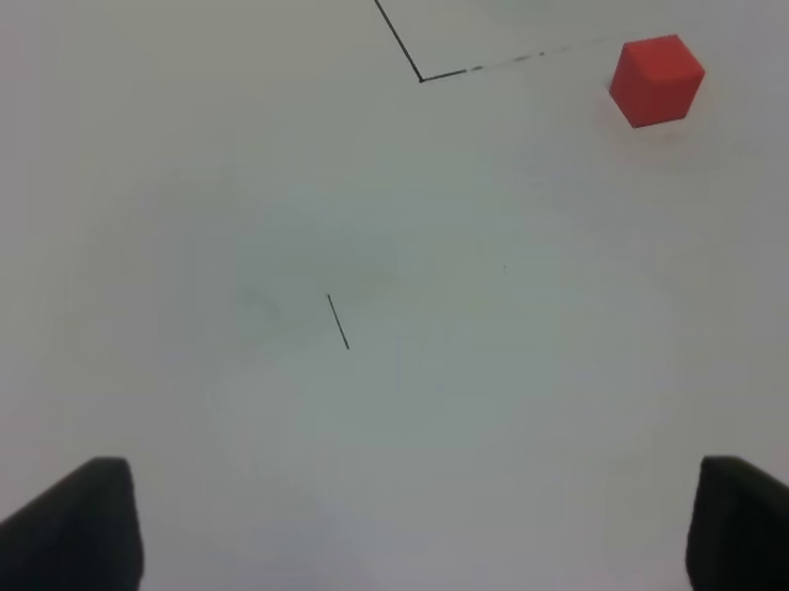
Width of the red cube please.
6.1 centimeters
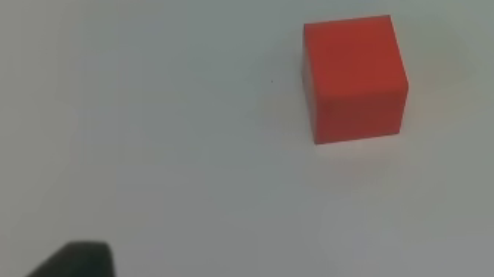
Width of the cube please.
4.2 centimeters
